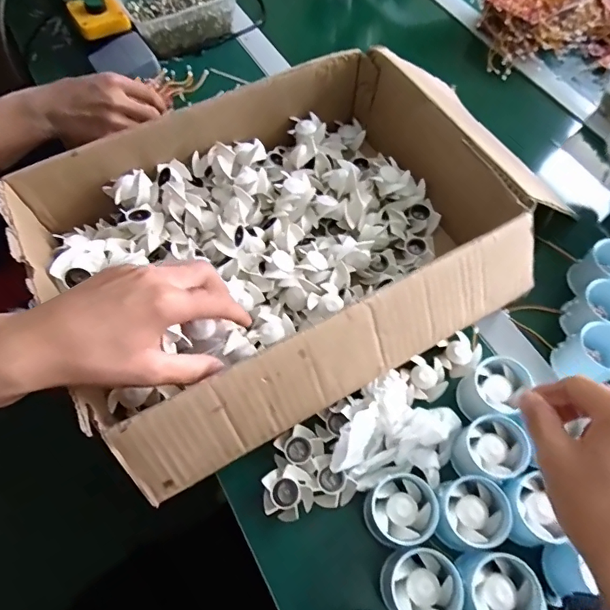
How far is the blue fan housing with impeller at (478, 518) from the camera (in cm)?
37.5
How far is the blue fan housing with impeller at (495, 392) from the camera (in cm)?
43.5
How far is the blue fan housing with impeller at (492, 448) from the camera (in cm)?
39.9
